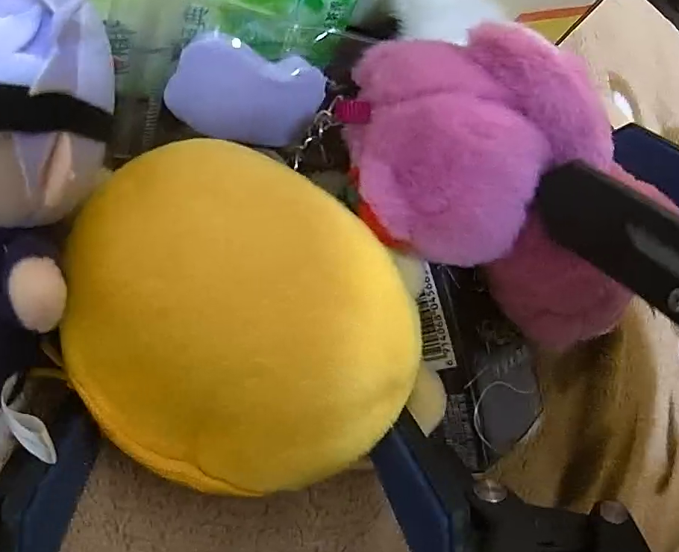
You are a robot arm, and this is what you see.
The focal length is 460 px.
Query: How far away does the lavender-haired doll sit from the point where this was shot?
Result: 6.2 cm
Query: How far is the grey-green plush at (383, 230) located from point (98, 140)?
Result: no grey-green plush visible
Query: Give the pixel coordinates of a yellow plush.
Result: (241, 316)
